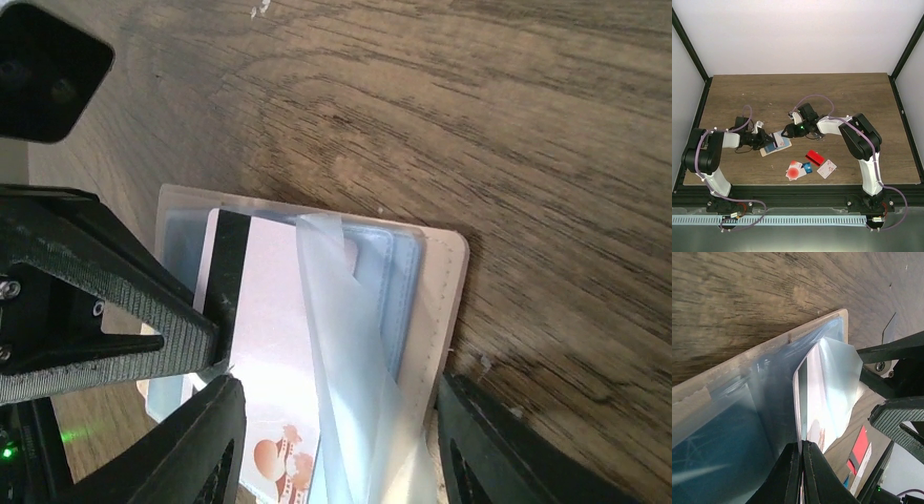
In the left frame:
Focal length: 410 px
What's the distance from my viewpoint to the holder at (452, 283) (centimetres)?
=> It's 9.7 cm away.
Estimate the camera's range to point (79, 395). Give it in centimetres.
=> Roughly 28.2 cm.
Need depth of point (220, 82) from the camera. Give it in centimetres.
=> Around 17.4 cm.
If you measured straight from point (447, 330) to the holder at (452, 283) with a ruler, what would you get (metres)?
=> I get 0.011 m.
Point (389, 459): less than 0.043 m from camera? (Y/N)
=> N
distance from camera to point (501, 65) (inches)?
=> Close to 3.7 in.
